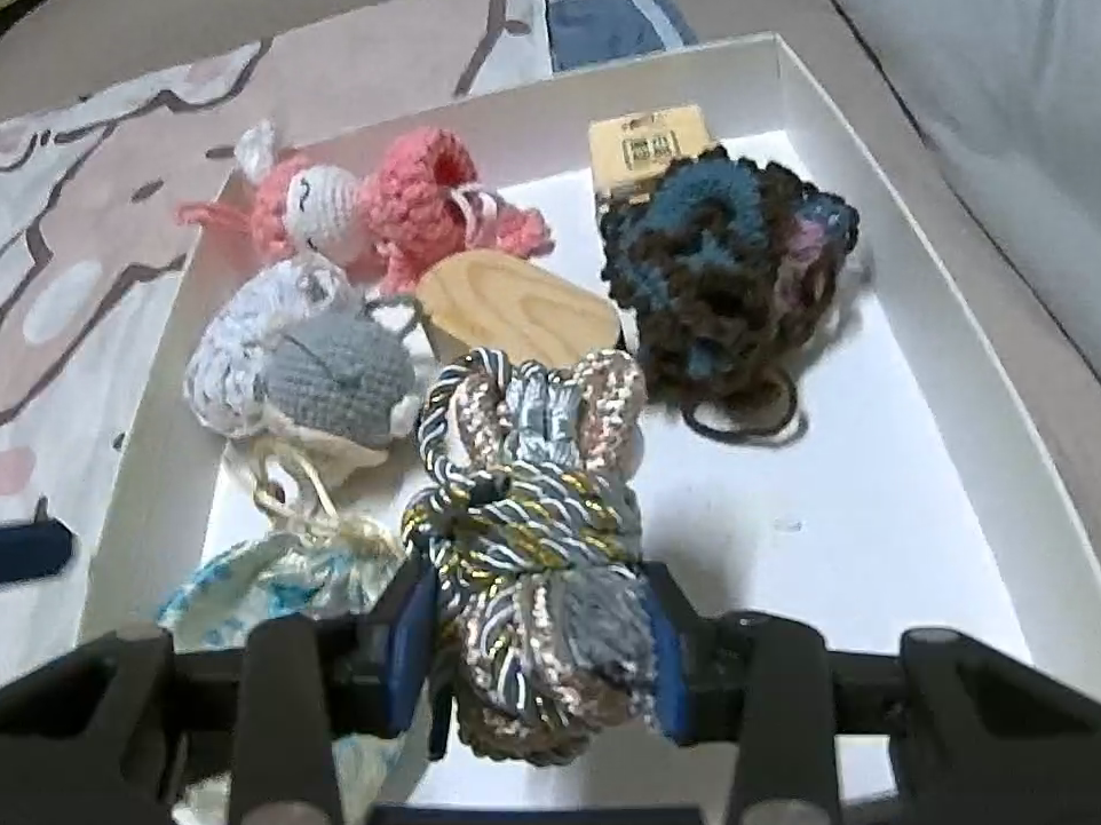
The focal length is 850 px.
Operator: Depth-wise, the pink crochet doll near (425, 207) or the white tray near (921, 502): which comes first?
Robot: The white tray
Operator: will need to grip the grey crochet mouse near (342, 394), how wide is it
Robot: 5.1 centimeters
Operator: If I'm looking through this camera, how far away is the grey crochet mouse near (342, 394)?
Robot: 25.9 centimeters
